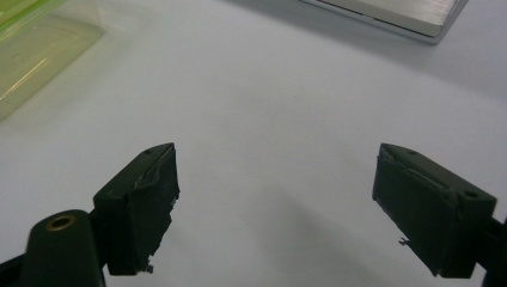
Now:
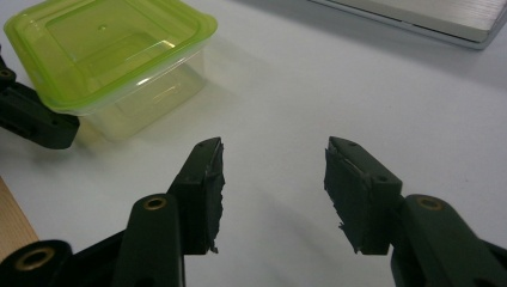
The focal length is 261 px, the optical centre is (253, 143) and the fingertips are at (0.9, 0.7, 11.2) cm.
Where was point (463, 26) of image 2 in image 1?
[420, 21]
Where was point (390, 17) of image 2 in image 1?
[351, 10]
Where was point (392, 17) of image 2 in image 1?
[353, 10]
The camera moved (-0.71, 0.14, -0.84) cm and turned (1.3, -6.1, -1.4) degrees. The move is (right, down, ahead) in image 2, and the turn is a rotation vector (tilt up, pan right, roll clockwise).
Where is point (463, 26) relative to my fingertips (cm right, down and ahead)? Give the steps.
In image 1: (420, 21)
Lens distortion: small
Without the rotation = (420, 21) rotated by (-1.3, 6.1, 1.4) degrees = (463, 24)
Parallax in y = 24 - 26 = -2 px, too small to triangulate
Depth: about 20.3 cm
Right of the camera: about 16.5 cm
Down from the camera: about -9.2 cm
From the fingertips = (right, down, depth) - fingertips = (16.5, -9.2, 20.3) - (0.9, 0.7, 11.2) = (15.6, -9.9, 9.1) cm
If I closed now, would that point be between the fingertips? no
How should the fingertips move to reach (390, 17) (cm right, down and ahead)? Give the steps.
In image 1: (351, 10)
Lens distortion: small
Without the rotation = (351, 10) rotated by (-1.3, 6.1, 1.4) degrees = (386, 14)
Parallax in x = 386 - 390 = -4 px, too small to triangulate
Depth: about 22.9 cm
Right of the camera: about 12.2 cm
Down from the camera: about -11.2 cm
From the fingertips = (right, down, depth) - fingertips = (12.2, -11.2, 22.9) - (0.9, 0.7, 11.2) = (11.3, -11.9, 11.7) cm
If I closed now, would that point be between the fingertips? no
